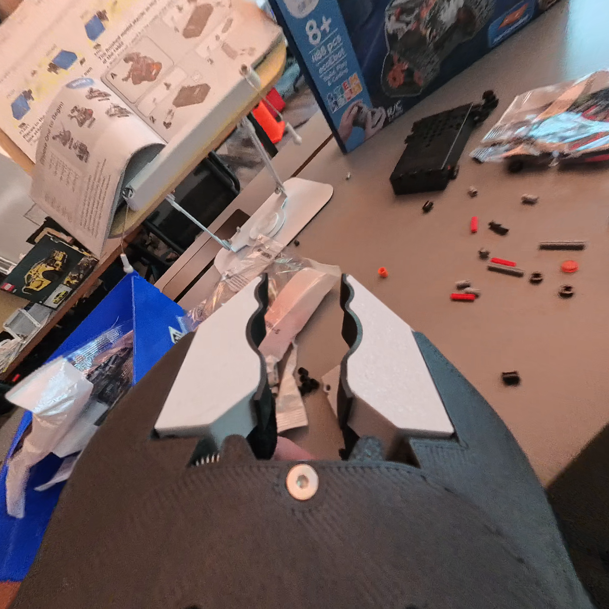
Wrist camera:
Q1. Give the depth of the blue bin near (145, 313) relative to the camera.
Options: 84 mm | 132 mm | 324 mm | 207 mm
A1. 324 mm

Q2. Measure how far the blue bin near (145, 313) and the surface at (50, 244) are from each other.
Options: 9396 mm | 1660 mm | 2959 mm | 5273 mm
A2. 1660 mm

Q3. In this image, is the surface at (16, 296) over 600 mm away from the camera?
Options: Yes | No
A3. Yes

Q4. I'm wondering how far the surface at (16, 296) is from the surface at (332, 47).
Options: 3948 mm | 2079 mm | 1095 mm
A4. 2079 mm

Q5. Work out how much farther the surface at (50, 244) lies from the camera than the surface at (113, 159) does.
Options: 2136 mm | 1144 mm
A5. 1144 mm

